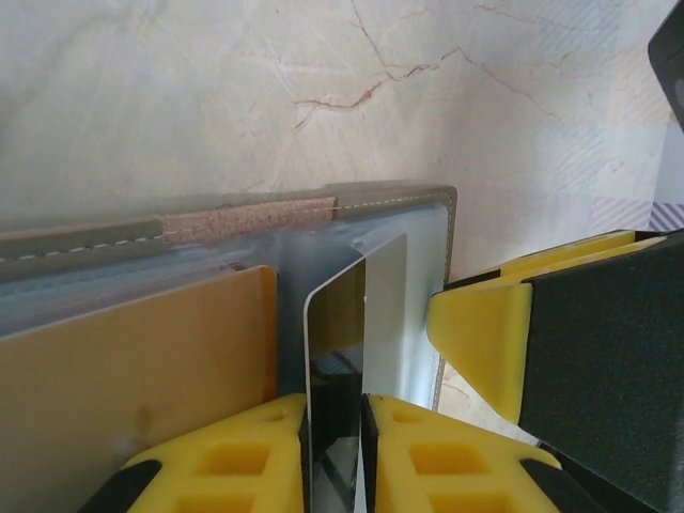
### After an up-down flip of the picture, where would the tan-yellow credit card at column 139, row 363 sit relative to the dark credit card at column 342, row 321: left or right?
left

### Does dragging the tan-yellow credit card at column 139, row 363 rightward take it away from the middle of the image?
no

